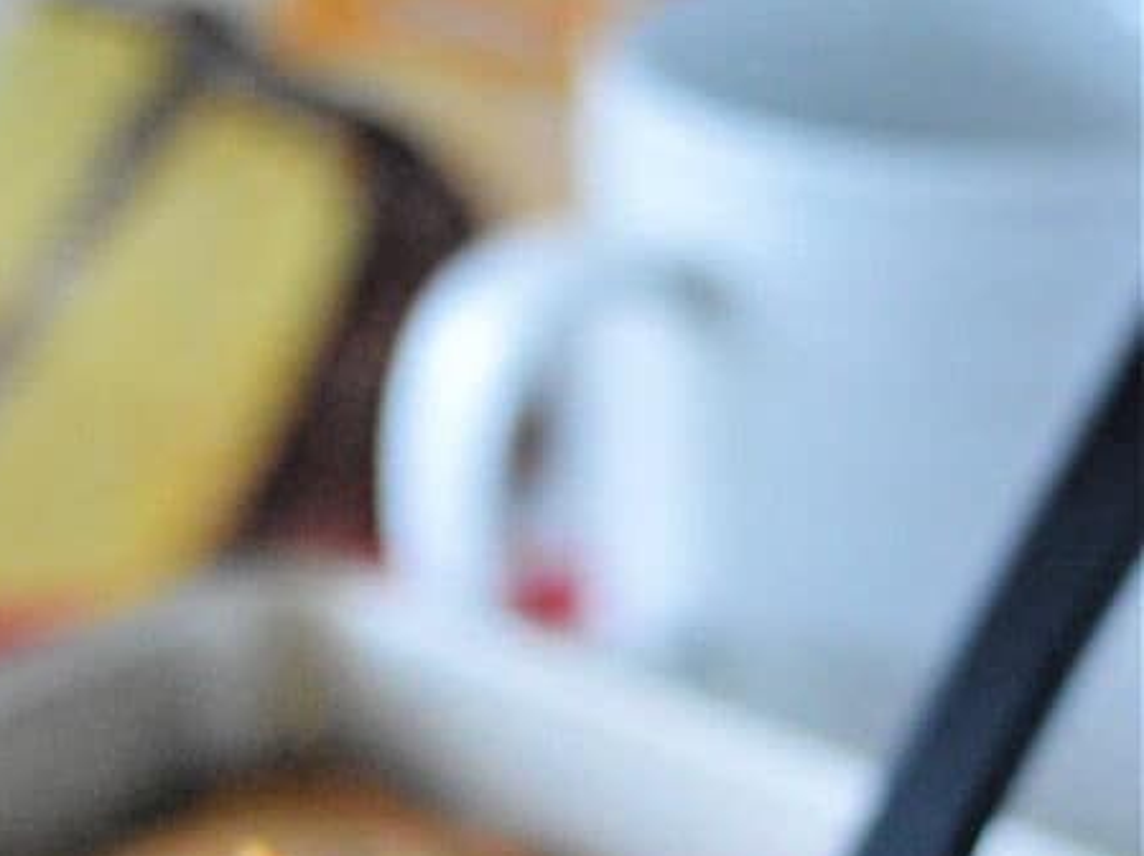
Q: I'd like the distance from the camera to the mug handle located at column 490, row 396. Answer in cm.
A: Roughly 62.9 centimetres.
